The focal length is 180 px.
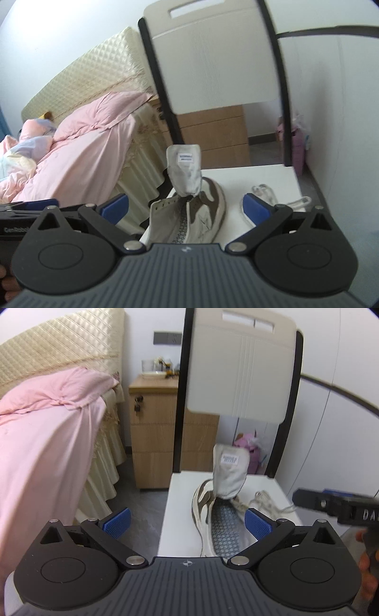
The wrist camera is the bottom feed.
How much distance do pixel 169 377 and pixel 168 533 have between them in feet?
2.70

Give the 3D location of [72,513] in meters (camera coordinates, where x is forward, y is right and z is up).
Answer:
(0.361, -0.283, -0.117)

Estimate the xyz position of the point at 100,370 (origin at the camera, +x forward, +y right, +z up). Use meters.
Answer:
(0.792, -0.484, 0.532)

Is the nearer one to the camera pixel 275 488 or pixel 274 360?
pixel 274 360

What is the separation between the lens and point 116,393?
0.89 m

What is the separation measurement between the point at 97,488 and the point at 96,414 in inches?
11.00

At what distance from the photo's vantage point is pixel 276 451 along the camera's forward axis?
507 mm

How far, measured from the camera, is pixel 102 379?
0.69 meters

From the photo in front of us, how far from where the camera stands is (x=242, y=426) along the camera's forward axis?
3.974 feet

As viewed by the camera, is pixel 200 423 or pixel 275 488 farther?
pixel 200 423

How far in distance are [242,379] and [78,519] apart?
0.56 m

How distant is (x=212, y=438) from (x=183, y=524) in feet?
1.80

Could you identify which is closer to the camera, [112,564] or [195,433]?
[112,564]

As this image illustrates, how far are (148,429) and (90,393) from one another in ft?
1.00

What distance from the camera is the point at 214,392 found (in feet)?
1.40

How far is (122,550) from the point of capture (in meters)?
0.07

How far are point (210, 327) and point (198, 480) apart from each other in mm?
419

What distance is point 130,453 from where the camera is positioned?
50.53 inches

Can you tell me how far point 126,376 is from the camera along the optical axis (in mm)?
969

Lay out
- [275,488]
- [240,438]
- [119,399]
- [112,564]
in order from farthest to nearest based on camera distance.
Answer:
[240,438]
[119,399]
[275,488]
[112,564]

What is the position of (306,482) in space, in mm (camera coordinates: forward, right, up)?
(624, 505, -70)

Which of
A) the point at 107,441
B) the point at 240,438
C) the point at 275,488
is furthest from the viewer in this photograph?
the point at 240,438

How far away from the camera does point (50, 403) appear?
479 mm
